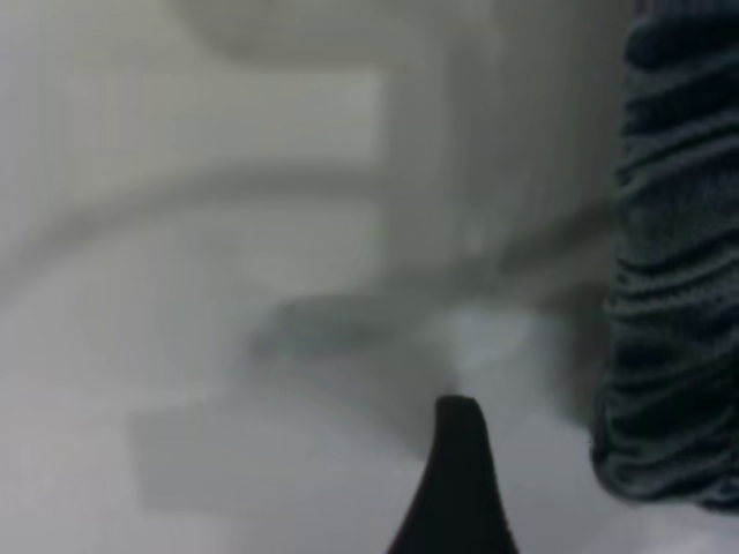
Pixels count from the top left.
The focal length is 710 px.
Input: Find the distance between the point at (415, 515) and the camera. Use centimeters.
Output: Roughly 8.9 centimeters.
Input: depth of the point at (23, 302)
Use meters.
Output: About 0.198 meters from the camera.
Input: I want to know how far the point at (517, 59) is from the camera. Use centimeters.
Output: It's roughly 18.7 centimeters from the lens.
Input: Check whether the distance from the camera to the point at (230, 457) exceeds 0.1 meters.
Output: Yes
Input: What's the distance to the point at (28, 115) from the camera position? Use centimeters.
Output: Close to 18.5 centimeters.
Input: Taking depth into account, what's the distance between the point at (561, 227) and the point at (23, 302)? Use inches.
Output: roughly 5.9 inches
